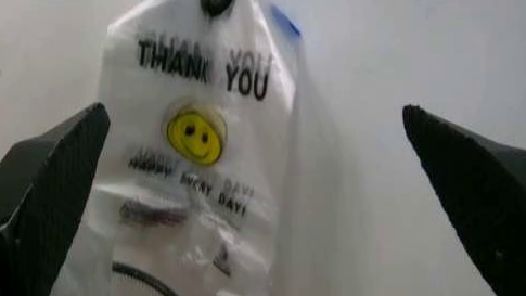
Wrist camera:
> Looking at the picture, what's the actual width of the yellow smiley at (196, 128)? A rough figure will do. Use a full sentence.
The breadth of the yellow smiley at (196, 128) is about 4 inches.
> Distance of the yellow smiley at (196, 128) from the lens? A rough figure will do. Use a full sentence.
Along the camera's viewing axis, the yellow smiley at (196, 128) is 23 inches out.
